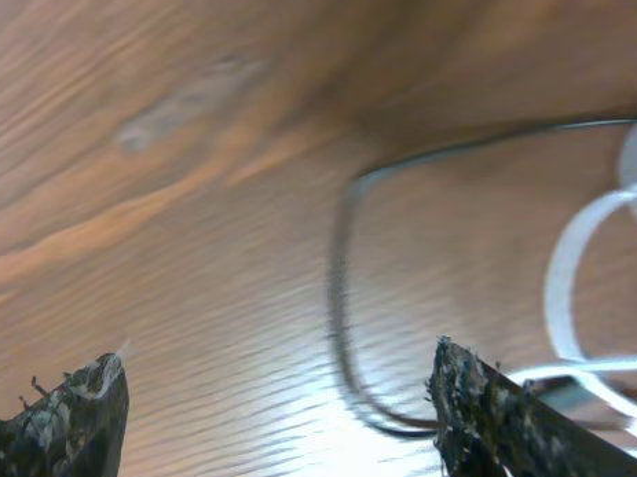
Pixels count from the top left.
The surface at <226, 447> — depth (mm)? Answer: The estimated depth of the surface at <226, 447> from the camera is 214 mm.
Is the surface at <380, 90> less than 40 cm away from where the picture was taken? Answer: yes
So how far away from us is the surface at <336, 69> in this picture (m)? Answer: The distance between the lens and the surface at <336, 69> is 0.190 m.
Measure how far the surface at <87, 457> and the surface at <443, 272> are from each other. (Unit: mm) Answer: A string stretched from the surface at <87, 457> to the surface at <443, 272> would measure 147 mm.
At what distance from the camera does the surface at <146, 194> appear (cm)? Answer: From the lens, the surface at <146, 194> is about 21.1 cm away.
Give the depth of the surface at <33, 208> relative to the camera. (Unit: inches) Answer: Looking through the camera, the surface at <33, 208> is about 8.8 in away.
